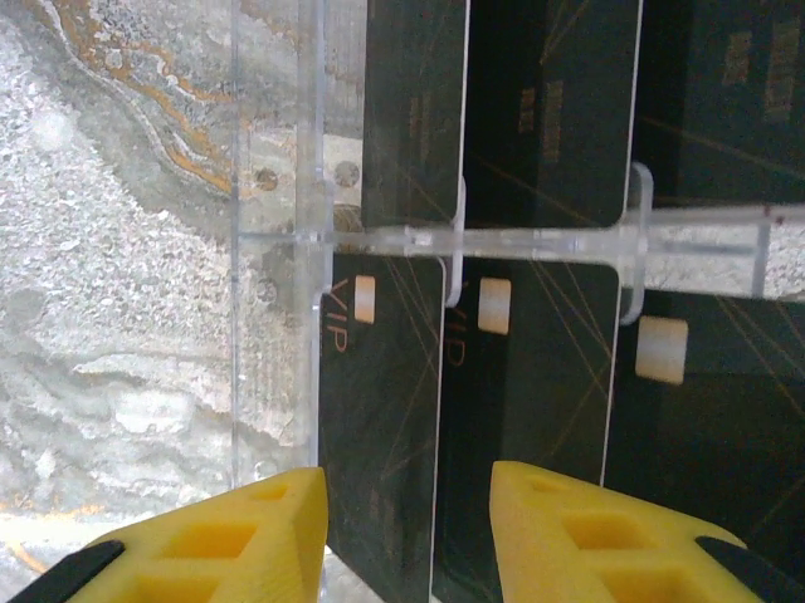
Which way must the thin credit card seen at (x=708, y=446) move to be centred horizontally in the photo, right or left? Left
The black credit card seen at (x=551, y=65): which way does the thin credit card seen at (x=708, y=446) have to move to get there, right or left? Left
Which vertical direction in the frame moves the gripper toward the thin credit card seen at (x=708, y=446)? Up
